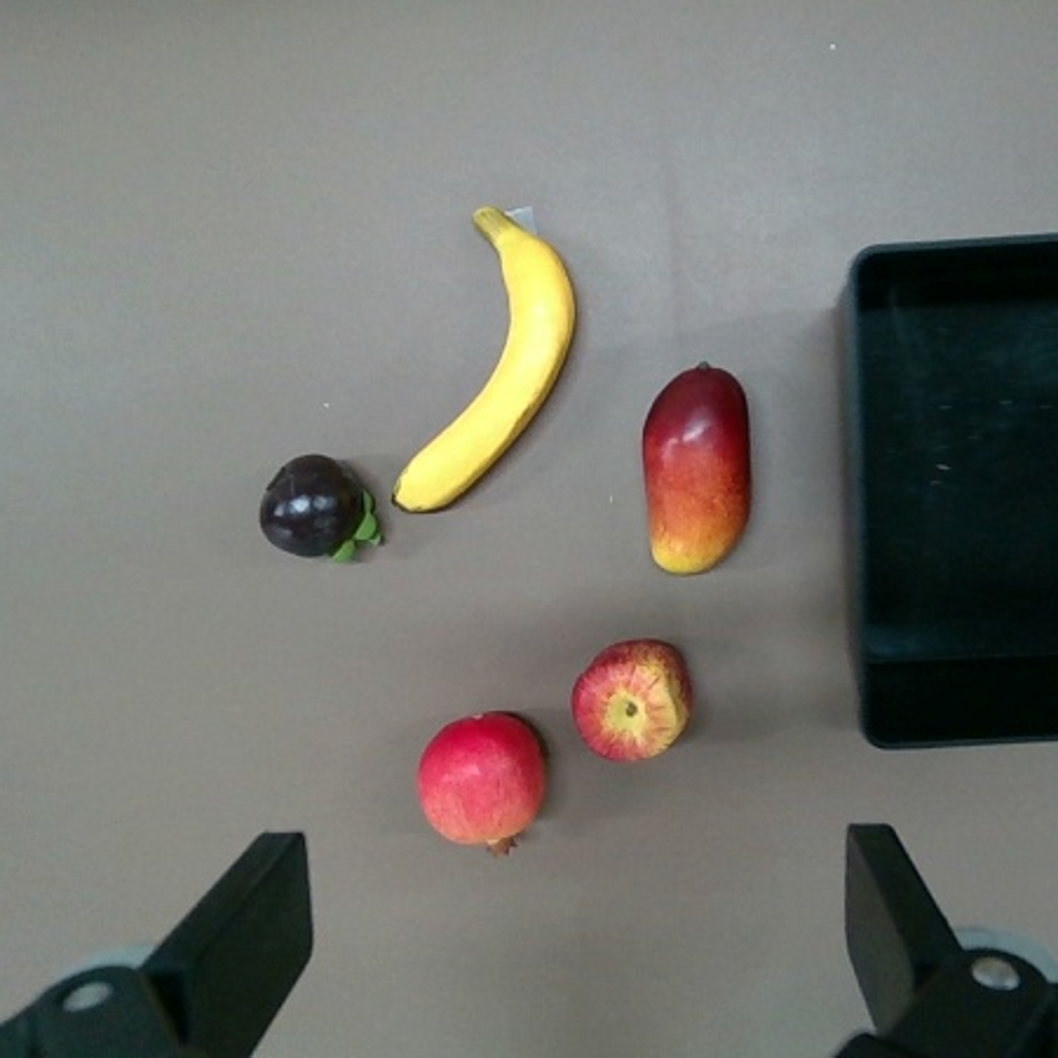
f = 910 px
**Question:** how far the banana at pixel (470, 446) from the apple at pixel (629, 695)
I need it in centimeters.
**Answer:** approx 17.4 cm

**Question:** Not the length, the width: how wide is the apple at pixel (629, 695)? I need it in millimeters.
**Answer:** 69 mm

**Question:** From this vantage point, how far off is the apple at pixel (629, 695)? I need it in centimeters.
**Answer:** It's about 52.4 cm away.

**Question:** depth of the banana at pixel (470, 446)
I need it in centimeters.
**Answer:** That's 54.3 cm.

